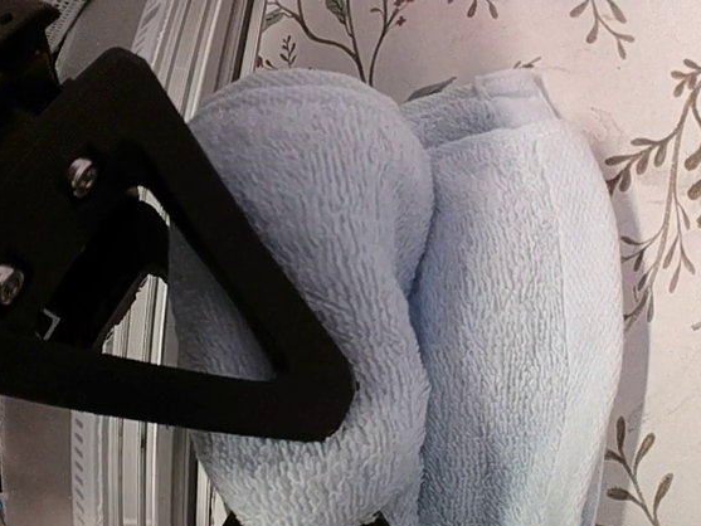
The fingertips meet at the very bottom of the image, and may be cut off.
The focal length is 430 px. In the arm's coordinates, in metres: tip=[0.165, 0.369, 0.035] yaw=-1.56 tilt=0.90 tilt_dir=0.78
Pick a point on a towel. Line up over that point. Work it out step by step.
Towel: pixel (439, 225)
Spot straight below the gripper: (375, 488)
Gap right in the picture ≈ 0.028 m
Gap up in the picture ≈ 0.071 m
Picture right, in the arm's axes = (cos(yaw), sin(yaw)) = (cos(-1.56), sin(-1.56)) = (0.011, -1.000)
Picture up, in the arm's axes = (-sin(yaw), cos(yaw)) = (1.000, 0.011)
Move = gap right × picture right + gap up × picture up = 0.028 × (0.011, -1.000) + 0.071 × (1.000, 0.011) = (0.071, -0.027) m
Target = tip + move = (0.165, 0.369) + (0.071, -0.027) = (0.236, 0.342) m
Length of the move = √(0.071² + (-0.027)²) = 0.076 m
Lined up to begin with (within 0.02 m)? 0.076 ≥ 0.02, so no
